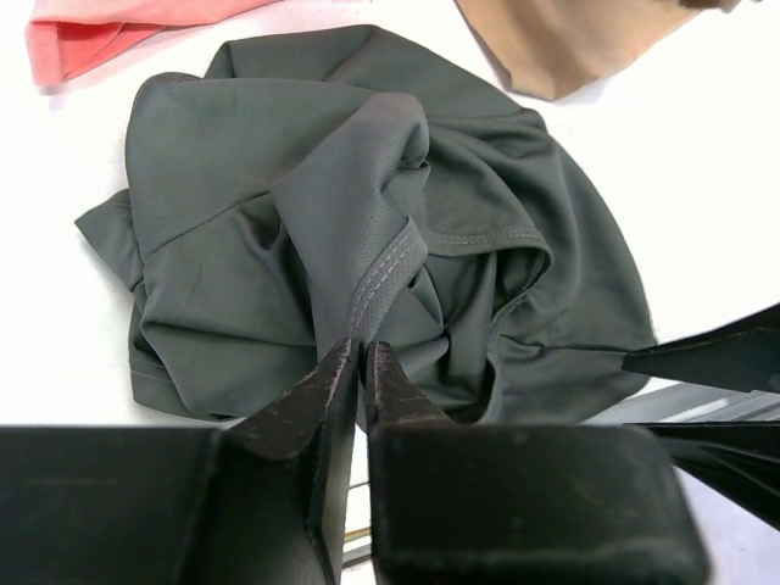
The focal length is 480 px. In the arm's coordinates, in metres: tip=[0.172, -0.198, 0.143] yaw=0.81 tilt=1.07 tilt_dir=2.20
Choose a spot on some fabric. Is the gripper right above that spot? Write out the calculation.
Fabric: at (74, 35)
Where the gripper would land: (363, 350)
Offset right in the picture ≈ -0.125 m
Offset up in the picture ≈ 0.165 m
Picture right, in the arm's axes = (cos(yaw), sin(yaw)) = (cos(0.81), sin(0.81)) = (0.689, 0.724)
Picture up, in the arm's axes = (-sin(yaw), cos(yaw)) = (-0.724, 0.689)
Move = offset right × picture right + offset up × picture up = -0.125 × (0.689, 0.724) + 0.165 × (-0.724, 0.689) = (-0.206, 0.023) m
New position = tip + move = (0.172, -0.198) + (-0.206, 0.023) = (-0.034, -0.175) m
Length of the move = √((-0.206)² + 0.023²) = 0.207 m
Lined up (within 0.02 m)? 0.207 ≥ 0.02, so no
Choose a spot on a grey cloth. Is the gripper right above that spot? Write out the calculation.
Grey cloth: at (334, 188)
Where the gripper would land: (363, 350)
Offset right in the picture ≈ -0.006 m
Offset up in the picture ≈ 0.060 m
Picture right, in the arm's axes = (cos(yaw), sin(yaw)) = (cos(0.81), sin(0.81)) = (0.689, 0.724)
Picture up, in the arm's axes = (-sin(yaw), cos(yaw)) = (-0.724, 0.689)
Move = offset right × picture right + offset up × picture up = -0.006 × (0.689, 0.724) + 0.060 × (-0.724, 0.689) = (-0.048, 0.037) m
New position = tip + move = (0.172, -0.198) + (-0.048, 0.037) = (0.124, -0.161) m
Length of the move = √((-0.048)² + 0.037²) = 0.061 m
Lined up (within 0.02 m)? 0.061 ≥ 0.02, so no
